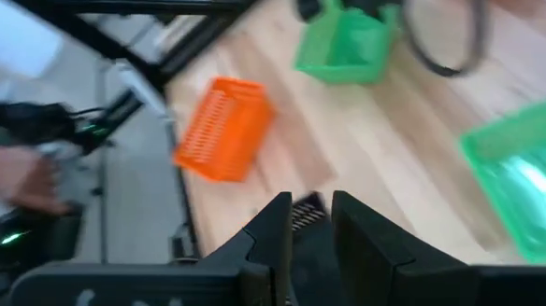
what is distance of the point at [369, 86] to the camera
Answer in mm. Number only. 401
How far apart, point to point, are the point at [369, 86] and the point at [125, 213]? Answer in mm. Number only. 2057
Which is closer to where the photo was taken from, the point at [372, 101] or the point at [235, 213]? point at [372, 101]
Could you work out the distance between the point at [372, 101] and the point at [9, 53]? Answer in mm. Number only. 4286
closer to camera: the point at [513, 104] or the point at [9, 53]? point at [513, 104]
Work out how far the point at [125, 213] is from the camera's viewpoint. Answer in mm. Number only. 2060
